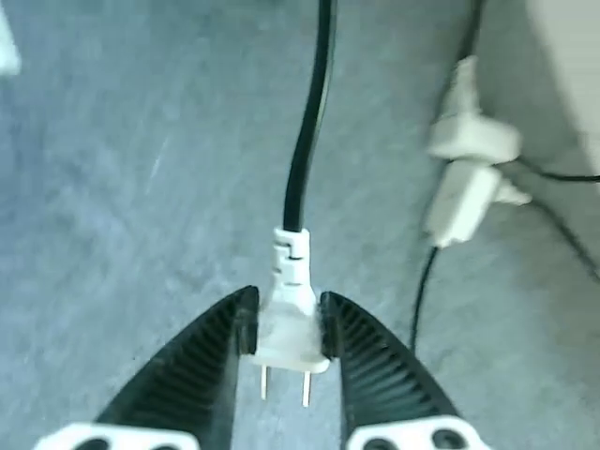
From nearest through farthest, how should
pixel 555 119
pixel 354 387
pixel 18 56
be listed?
1. pixel 354 387
2. pixel 18 56
3. pixel 555 119

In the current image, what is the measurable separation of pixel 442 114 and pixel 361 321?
0.204 meters

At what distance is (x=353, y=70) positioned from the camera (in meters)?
0.255

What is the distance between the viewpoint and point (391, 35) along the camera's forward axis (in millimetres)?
258

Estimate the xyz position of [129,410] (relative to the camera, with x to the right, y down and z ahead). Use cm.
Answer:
(-3.5, 3.5, 8.1)

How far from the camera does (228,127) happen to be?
0.776 ft

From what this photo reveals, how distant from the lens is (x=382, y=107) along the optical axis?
0.871 ft

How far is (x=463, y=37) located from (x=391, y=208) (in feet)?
0.392

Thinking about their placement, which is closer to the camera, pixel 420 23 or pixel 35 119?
pixel 35 119

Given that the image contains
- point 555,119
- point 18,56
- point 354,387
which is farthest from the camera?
point 555,119

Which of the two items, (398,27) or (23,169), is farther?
(398,27)

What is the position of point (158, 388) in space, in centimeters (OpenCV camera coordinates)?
(-3.1, 3.4, 8.7)

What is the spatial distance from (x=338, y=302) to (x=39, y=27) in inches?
7.63

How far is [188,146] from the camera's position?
0.231 m

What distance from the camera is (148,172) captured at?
0.743 feet

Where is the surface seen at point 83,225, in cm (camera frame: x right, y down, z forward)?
(-11.8, 0.0, 22.1)

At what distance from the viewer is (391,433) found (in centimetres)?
7.8

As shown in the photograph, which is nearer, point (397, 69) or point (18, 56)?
point (18, 56)

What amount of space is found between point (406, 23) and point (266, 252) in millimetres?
164

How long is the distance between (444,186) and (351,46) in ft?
0.359

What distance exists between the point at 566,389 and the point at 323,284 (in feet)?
0.835

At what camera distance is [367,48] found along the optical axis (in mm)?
255

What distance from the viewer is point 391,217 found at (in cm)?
28.1
